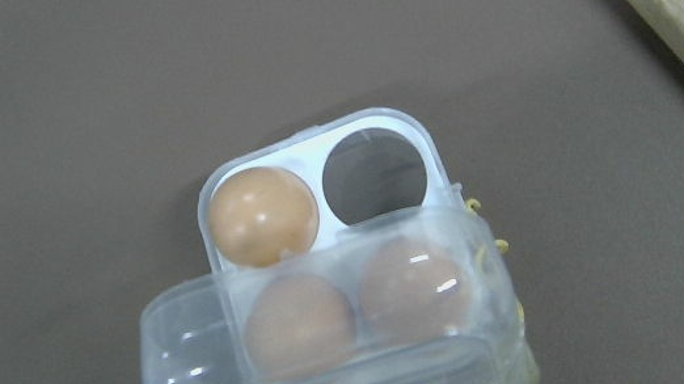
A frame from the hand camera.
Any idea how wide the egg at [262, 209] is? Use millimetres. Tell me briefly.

The egg at [262, 209] is approximately 43 mm in width.

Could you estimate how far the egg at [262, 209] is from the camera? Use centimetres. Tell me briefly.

Seen from the camera, the egg at [262, 209] lies at a depth of 23.0 cm.

